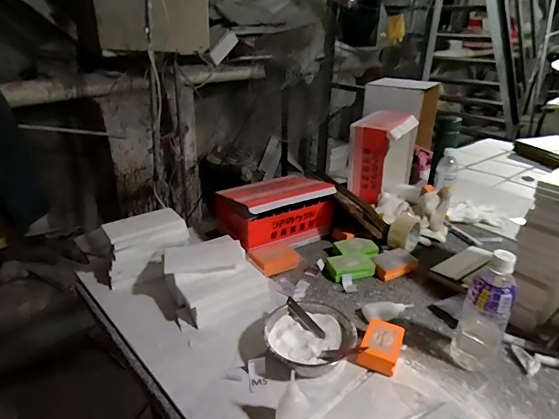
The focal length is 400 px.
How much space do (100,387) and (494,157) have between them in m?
2.16

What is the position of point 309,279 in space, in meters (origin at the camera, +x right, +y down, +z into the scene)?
(0.067, 0.153, 0.869)

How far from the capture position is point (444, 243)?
0.99 metres

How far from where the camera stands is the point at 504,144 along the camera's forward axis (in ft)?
7.23

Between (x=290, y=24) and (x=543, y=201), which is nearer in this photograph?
(x=543, y=201)

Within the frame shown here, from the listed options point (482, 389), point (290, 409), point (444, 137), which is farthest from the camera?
point (444, 137)

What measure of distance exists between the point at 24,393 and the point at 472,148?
241.2 centimetres

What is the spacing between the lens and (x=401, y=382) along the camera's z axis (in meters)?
0.61

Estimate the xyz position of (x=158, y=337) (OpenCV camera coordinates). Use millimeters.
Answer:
(-214, 227, 704)

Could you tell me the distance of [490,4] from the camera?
2402 millimetres

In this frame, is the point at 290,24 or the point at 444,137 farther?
the point at 290,24

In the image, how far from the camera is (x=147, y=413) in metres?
1.48

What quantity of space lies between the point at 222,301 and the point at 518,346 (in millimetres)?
516

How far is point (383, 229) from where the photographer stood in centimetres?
94.5

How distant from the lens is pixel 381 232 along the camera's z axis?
0.94m

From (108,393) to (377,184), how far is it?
1.37 metres

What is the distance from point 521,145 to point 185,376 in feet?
6.80

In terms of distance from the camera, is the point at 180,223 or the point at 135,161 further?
the point at 135,161

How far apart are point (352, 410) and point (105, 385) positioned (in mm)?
1449

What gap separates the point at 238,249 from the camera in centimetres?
79.7

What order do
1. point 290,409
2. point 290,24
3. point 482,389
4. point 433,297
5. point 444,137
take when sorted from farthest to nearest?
point 290,24 > point 444,137 > point 433,297 > point 482,389 > point 290,409

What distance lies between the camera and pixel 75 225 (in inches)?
89.66

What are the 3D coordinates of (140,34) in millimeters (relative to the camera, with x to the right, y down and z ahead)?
(-578, -730, 1655)
